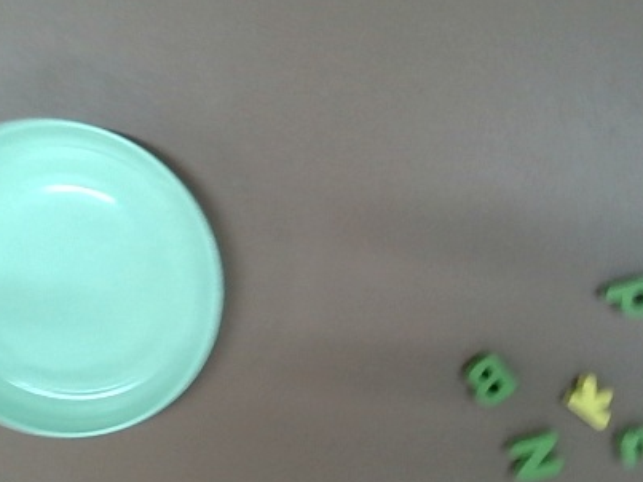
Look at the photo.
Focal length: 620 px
Along the camera's viewing axis, the spot at pixel 401,385 is 41.7 centimeters out.
Relative to the camera, the spot at pixel 544,139 sits at a depth of 40.1 centimeters.
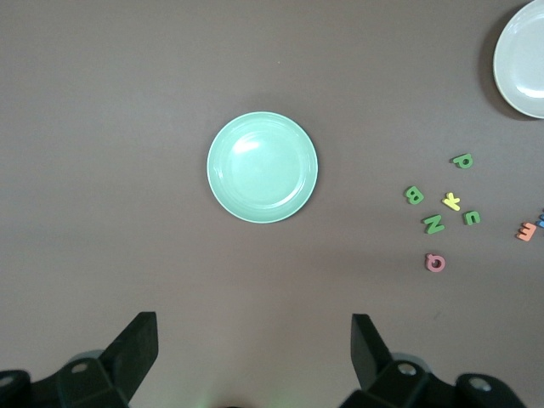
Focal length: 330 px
Along the camera's viewing axis, the spot at pixel 265,195 is 61.9 centimeters out.
Relative to the camera, the spot at pixel 315,201 sits at a depth of 62.1 centimeters.
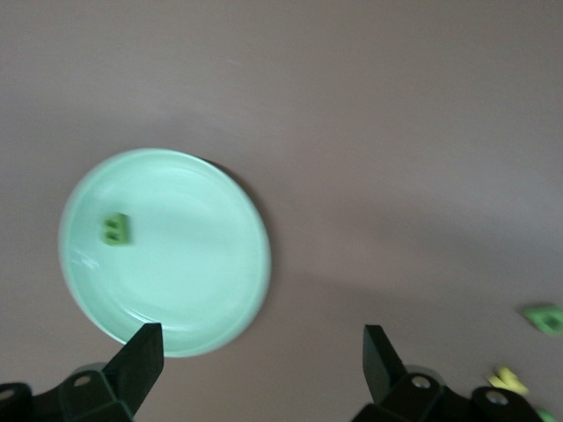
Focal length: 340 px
Along the camera's viewing axis, the spot at pixel 339,83 is 30.8 centimeters out.
Relative to the camera, the spot at pixel 110,201 sits at a depth of 33.7 centimeters.
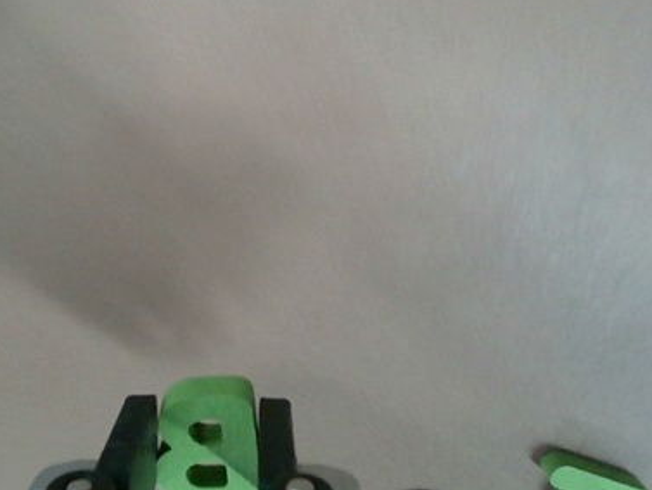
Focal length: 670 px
Along the camera's viewing axis, the spot at pixel 265,148 is 17.9 centimeters out.
Relative to the camera, the spot at pixel 326,89 sits at a depth of 17.5 centimeters.
